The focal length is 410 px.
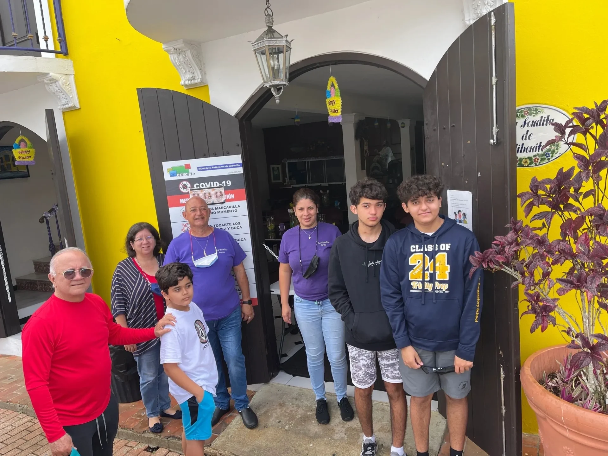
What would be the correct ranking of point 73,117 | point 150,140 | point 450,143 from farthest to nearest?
point 73,117, point 150,140, point 450,143

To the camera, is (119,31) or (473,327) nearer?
(473,327)

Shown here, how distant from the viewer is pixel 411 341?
2.33 meters

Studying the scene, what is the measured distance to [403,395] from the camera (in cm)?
253

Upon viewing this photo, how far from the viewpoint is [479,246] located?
2.35m

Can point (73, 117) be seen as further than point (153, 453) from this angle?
Yes

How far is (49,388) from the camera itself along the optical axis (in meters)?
2.08

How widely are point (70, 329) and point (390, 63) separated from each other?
2569mm

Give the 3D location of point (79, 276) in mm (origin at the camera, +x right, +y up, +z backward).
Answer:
(-1149, -247, -2109)

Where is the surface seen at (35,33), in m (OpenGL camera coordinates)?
(-2.93, 2.13, -4.50)

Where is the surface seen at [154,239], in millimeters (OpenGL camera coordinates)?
(-1164, -90, -3211)

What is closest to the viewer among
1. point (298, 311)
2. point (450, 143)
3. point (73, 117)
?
point (450, 143)

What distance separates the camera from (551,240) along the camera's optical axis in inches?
101

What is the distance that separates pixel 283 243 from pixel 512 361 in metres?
1.67

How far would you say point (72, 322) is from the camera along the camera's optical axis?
2133 mm

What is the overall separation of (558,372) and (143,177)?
12.2 feet

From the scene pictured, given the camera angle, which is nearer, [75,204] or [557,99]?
[557,99]

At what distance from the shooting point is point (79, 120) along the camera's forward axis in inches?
171

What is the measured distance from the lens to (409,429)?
2918 mm

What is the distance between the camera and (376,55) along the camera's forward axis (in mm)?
2896

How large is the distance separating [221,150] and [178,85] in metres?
0.83

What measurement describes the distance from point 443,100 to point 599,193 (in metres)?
1.04

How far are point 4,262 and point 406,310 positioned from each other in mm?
5334
